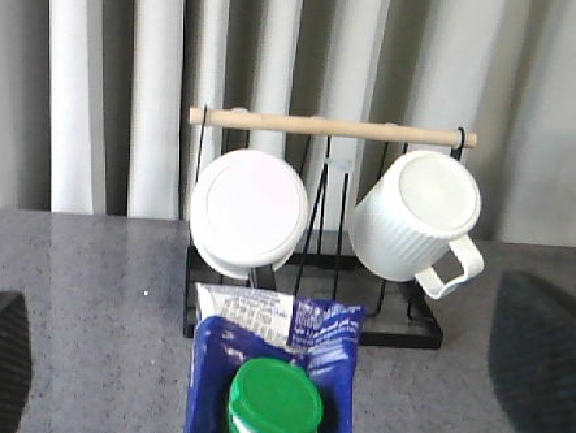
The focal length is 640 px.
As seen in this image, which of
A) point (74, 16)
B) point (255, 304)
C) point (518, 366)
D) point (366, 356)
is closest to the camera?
point (518, 366)

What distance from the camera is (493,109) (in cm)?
70.9

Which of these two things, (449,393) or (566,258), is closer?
(449,393)

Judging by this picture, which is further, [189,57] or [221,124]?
[189,57]

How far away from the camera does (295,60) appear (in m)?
0.639

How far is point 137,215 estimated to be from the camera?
2.307ft

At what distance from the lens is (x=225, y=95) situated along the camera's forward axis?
0.654m

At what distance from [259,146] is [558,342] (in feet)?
1.841

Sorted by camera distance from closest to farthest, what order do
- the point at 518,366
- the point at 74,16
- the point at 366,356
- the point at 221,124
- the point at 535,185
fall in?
the point at 518,366, the point at 221,124, the point at 366,356, the point at 74,16, the point at 535,185

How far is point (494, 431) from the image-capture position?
482 mm

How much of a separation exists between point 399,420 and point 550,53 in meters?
0.417

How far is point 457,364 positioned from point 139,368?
25.6cm

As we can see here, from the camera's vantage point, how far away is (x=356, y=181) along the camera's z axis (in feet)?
2.283

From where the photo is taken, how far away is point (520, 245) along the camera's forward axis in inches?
29.60

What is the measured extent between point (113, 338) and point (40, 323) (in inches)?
2.46

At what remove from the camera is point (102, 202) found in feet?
2.276

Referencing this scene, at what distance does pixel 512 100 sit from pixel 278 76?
27.2 cm

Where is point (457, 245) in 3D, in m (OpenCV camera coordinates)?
(0.124, 0.021, 0.477)

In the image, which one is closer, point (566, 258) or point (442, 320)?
point (442, 320)

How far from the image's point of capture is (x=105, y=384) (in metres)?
0.472

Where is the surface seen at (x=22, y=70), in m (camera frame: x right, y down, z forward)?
(-0.269, -0.147, 0.633)

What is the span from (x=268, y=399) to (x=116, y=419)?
0.919 ft

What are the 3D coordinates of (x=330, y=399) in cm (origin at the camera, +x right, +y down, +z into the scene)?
(1.4, 5.9, 21.5)
